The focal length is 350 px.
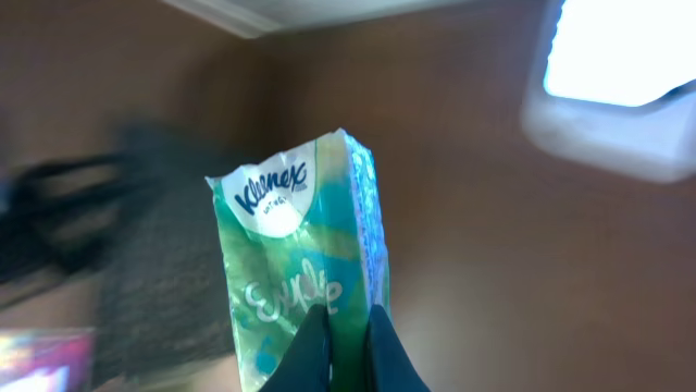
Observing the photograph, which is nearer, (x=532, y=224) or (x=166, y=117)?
(x=532, y=224)

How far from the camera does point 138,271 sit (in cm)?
47.6

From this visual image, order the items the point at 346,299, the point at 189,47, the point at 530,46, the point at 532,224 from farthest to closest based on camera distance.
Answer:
1. the point at 189,47
2. the point at 530,46
3. the point at 532,224
4. the point at 346,299

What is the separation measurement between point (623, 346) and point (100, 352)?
578 millimetres

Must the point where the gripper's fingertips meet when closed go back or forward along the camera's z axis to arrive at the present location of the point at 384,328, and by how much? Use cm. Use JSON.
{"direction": "back", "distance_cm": 1.7}

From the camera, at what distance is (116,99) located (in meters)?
0.66

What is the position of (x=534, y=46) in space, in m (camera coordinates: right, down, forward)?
(0.165, -0.129, 0.305)

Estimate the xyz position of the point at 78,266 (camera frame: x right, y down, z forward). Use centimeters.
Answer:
(-21.1, 5.7, 27.7)

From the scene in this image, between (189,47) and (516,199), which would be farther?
(189,47)

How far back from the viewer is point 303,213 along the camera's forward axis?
0.09 meters

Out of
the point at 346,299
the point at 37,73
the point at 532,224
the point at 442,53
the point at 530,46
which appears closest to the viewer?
the point at 346,299

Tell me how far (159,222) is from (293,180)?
0.47 meters

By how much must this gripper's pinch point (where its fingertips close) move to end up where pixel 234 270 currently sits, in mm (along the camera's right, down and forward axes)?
(-33, -12, 10)

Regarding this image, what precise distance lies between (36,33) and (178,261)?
469 millimetres

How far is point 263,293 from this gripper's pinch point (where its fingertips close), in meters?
0.03

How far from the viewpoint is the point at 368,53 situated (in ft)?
1.66

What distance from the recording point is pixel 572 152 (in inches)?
10.56

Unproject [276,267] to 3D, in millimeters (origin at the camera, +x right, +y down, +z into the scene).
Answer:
(-19, 20, 98)

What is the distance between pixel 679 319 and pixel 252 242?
25.7cm

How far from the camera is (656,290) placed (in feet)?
0.71

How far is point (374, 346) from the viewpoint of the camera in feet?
0.23

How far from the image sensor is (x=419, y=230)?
0.38 meters

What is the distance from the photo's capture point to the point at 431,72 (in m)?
0.40

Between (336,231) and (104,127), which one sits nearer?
(336,231)

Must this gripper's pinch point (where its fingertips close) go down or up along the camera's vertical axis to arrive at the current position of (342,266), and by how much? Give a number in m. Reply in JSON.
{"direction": "up", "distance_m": 0.018}

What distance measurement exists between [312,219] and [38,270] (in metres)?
0.29

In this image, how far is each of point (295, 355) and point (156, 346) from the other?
54.8cm
